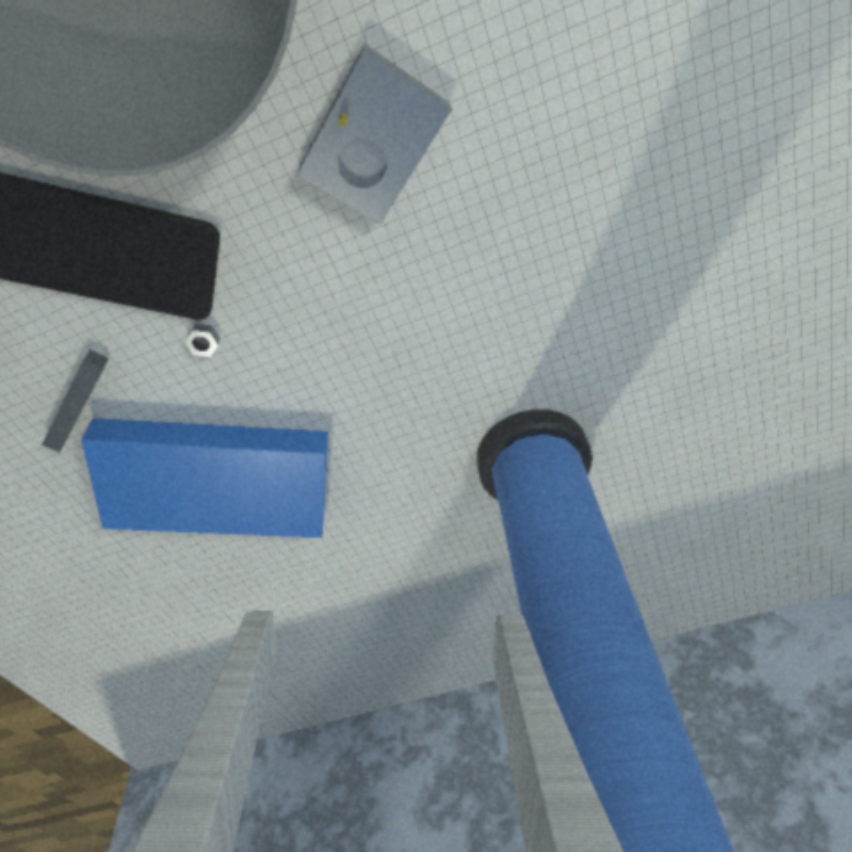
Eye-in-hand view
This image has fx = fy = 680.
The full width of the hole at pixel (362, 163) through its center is 0.028 meters.
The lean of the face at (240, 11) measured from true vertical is 44 deg.
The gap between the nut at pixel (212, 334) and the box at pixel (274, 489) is 0.068 meters.
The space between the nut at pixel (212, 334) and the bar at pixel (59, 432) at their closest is 0.061 meters.
